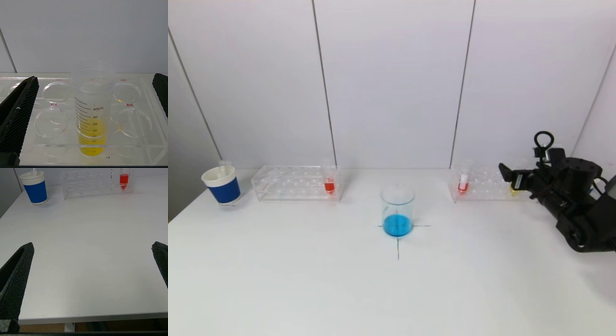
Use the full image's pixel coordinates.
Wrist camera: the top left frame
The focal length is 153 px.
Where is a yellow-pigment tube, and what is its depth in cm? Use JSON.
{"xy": [92, 109], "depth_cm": 10.6}
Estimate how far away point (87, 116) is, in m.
0.112
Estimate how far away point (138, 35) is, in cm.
24.4
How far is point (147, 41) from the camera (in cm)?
25.1
